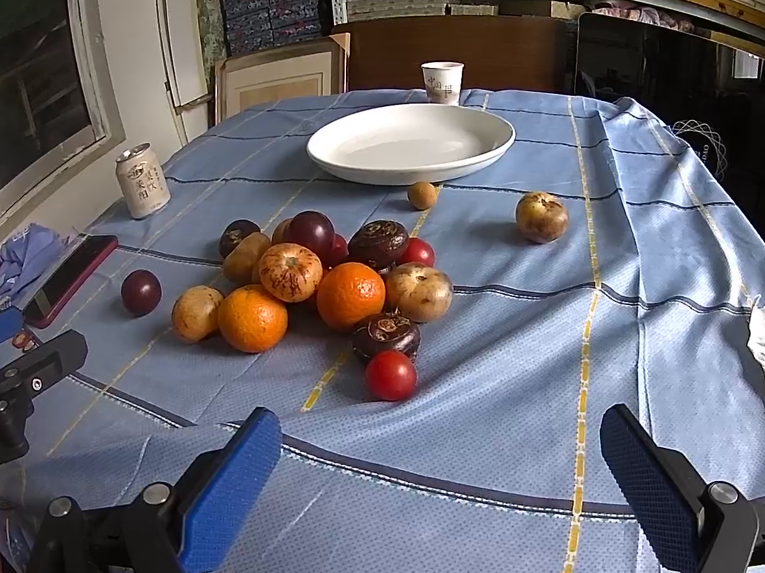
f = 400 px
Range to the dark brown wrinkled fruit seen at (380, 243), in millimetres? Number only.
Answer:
268
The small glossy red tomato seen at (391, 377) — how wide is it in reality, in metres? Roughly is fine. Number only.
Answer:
0.03
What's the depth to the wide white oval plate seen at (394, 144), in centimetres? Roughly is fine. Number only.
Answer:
51
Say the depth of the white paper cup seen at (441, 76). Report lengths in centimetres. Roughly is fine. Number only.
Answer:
60
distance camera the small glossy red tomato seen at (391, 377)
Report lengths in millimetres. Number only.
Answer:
205
